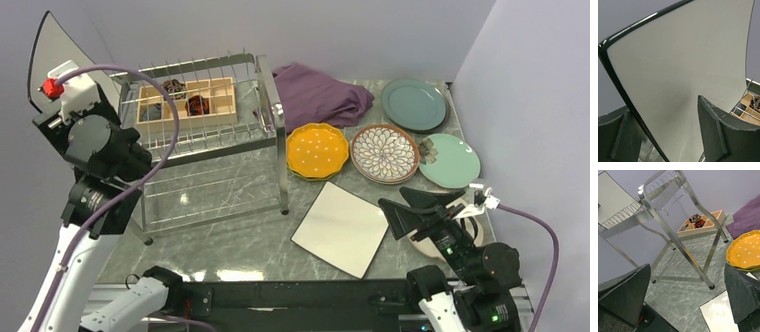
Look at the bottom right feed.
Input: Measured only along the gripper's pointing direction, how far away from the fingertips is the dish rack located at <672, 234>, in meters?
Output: ~0.190 meters.
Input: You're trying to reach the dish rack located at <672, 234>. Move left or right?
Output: Left.
